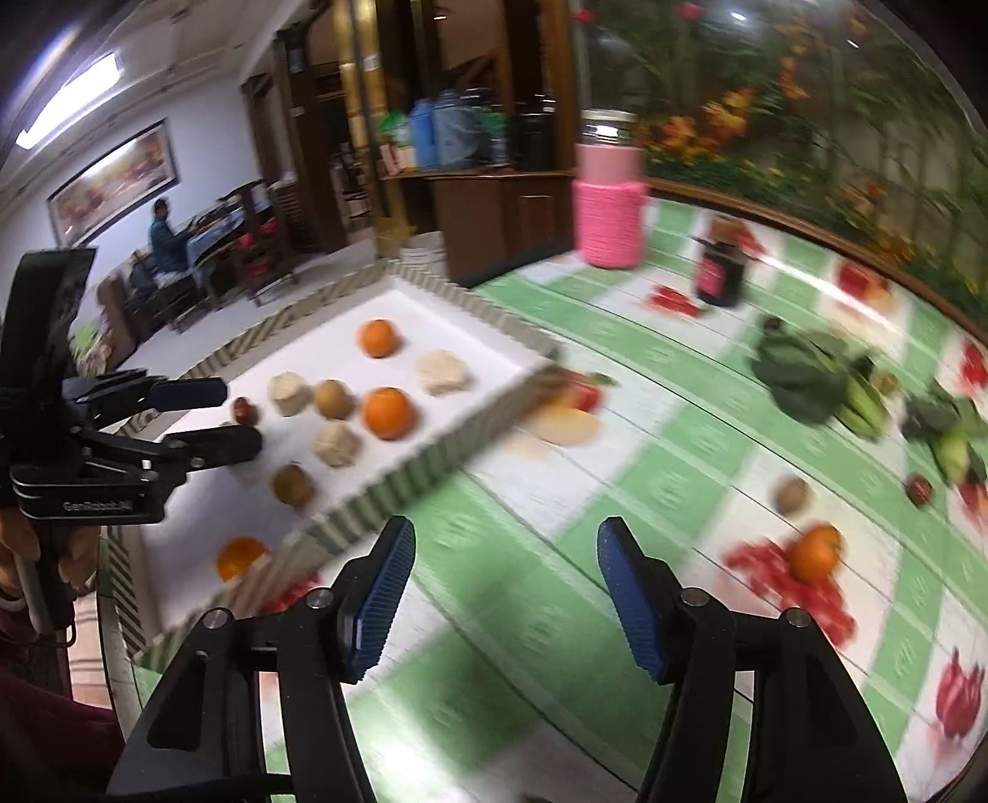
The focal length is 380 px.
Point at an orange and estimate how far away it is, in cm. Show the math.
Position in the image: (389, 414)
Edges: (389, 387), (389, 440)
Span in the image = 440 - 387 = 53 px
True span: about 3.2 cm
Distance from the camera = focal length * true span / span in the image = 380 * 3.2 / 53 = 22.9 cm
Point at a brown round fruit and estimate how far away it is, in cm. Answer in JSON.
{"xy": [245, 411], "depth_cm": 23.9}
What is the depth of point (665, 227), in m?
0.457
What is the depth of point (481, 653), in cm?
14.2
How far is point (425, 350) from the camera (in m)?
0.289
